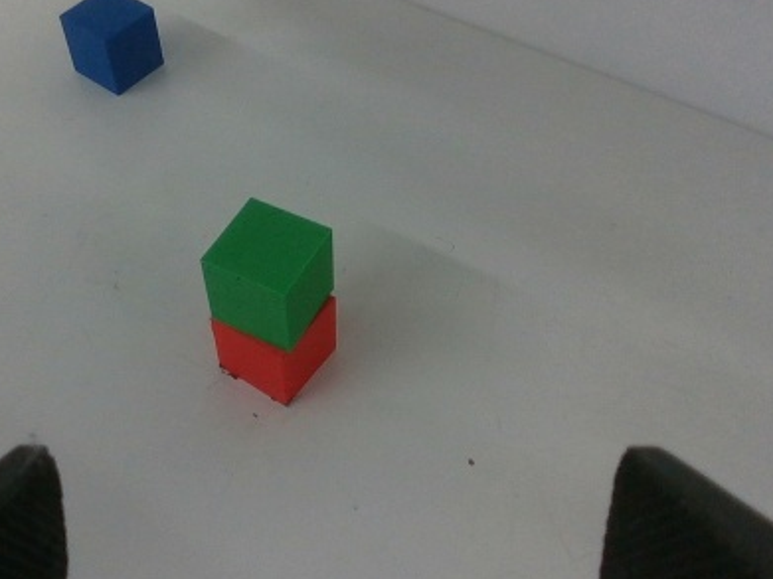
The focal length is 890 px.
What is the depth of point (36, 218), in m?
0.609
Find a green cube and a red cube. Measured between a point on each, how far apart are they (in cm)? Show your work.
Green cube: at (269, 257), depth ≈ 45.1 cm
Red cube: at (273, 368), depth ≈ 49.4 cm
Gap across the image ≈ 6.0 cm
Depth gap = 49.4 - 45.1 = 4.3 cm
Straight-line distance = sqrt(gap across the image^2 + depth gap^2) = sqrt(6.0^2 + 4.3^2) = 7.4 cm
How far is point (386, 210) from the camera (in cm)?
59.9
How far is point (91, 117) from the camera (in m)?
0.665
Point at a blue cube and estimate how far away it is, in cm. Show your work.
Pixel: (107, 22)
Edge pixels: (76, 64), (153, 13)
Apparent size = sqrt((153 - 76)^2 + (64 - 13)^2) = 92 px
True size ≈ 7.2 cm
Distance from the camera = focal length * true size / apparent size = 890 * 7.2 / 92 = 69.7 cm
